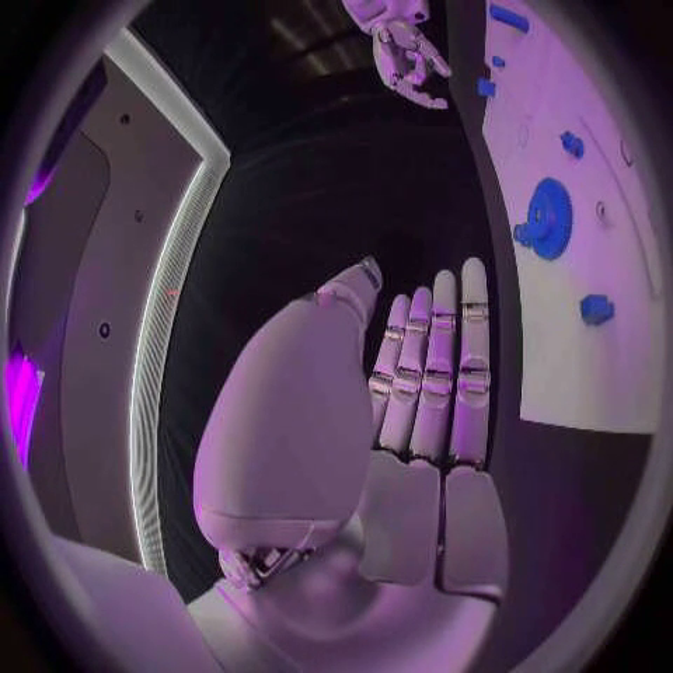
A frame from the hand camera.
Please give distance of the spot at pixel (212, 344) from the spot at pixel (202, 211). [millimetres] Tell me briefly.
Answer: distance from the spot at pixel (212, 344) to the spot at pixel (202, 211) is roughly 1026 millimeters
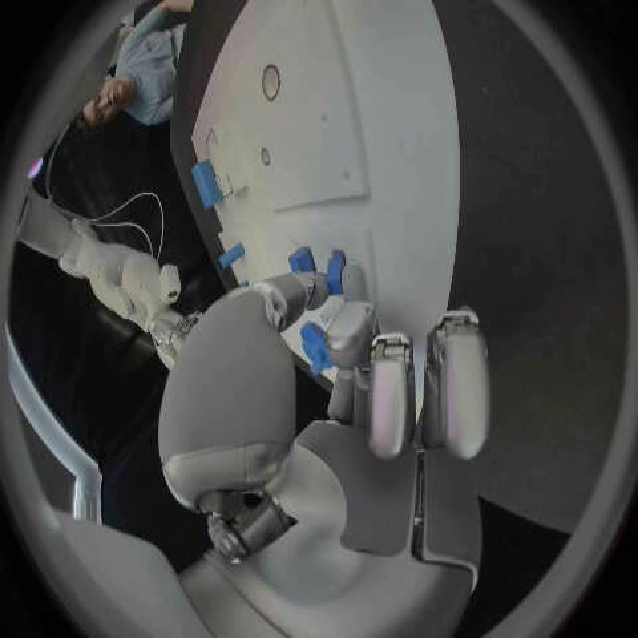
Please give distance of the spot at pixel (266, 136) from the spot at pixel (407, 305). [millimetres] Tell me briefly.
Answer: distance from the spot at pixel (266, 136) to the spot at pixel (407, 305) is roughly 152 millimeters
